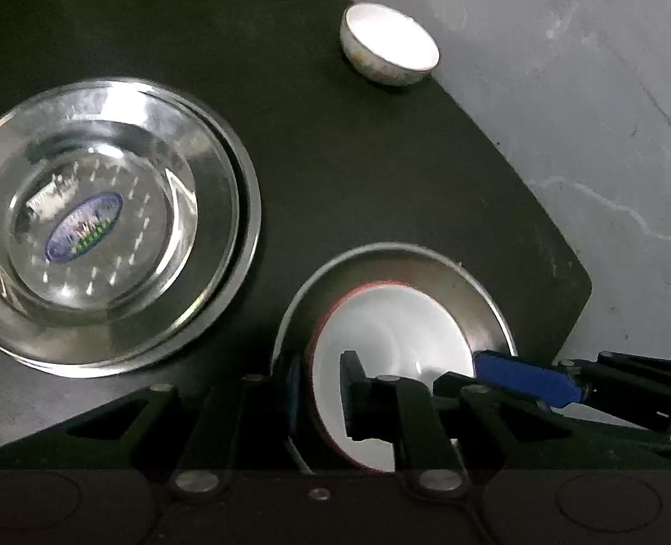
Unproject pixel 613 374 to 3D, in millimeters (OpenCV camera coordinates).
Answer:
(124, 47, 152)

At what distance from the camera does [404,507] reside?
54 mm

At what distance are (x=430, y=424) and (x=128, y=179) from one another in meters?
0.189

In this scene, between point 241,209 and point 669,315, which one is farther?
point 669,315

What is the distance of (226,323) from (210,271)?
3.1 centimetres

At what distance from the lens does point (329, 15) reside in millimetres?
335

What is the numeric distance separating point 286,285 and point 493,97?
25.2 centimetres

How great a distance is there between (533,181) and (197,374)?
1.034ft

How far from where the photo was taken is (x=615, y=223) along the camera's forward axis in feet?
0.969

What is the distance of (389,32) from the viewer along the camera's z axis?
31.2cm

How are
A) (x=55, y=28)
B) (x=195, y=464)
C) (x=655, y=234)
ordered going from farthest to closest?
(x=655, y=234)
(x=55, y=28)
(x=195, y=464)

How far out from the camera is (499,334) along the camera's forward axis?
0.633 ft

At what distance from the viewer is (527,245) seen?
307 mm

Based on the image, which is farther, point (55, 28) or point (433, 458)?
point (55, 28)

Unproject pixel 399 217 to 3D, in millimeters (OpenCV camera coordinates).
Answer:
(42, -35, 266)

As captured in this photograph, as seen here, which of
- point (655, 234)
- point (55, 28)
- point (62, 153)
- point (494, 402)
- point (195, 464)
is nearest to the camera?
point (195, 464)

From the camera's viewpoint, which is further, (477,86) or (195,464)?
(477,86)

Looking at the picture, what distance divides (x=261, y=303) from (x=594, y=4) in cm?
31.0

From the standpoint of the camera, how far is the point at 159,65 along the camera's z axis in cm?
24.3

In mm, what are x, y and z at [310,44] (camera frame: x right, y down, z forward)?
(-20, -187, 305)

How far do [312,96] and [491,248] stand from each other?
17.0 cm

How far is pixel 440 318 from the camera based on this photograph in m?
0.191

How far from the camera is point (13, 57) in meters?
0.202
